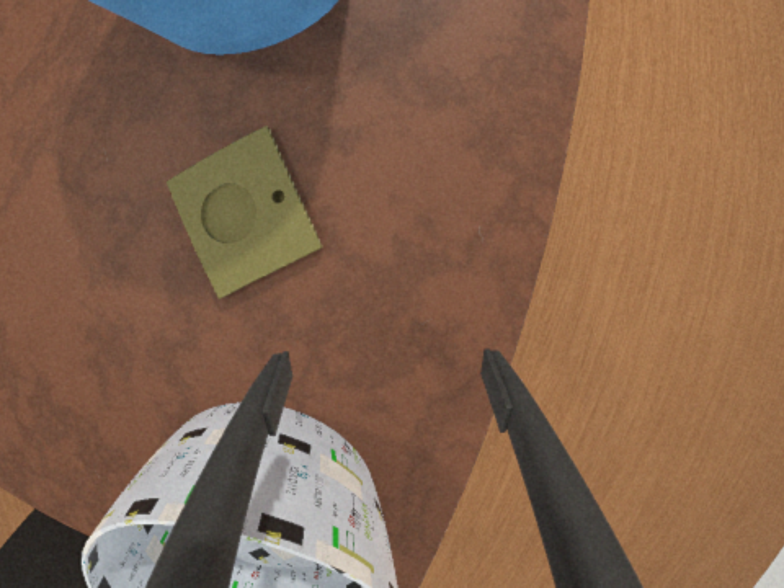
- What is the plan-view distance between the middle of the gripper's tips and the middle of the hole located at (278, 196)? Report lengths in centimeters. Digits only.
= 8
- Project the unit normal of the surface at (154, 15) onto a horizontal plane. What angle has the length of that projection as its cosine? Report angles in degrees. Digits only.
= 9
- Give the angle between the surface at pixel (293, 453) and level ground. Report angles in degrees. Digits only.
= 87
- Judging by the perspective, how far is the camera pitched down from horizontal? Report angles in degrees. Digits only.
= 78
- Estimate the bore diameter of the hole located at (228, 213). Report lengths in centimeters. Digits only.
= 4
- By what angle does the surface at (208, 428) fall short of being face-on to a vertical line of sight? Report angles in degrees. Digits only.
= 86
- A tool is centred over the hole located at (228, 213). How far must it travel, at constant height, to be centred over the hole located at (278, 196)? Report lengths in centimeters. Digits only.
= 3
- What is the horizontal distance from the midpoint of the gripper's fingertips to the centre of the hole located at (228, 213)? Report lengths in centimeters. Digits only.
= 10
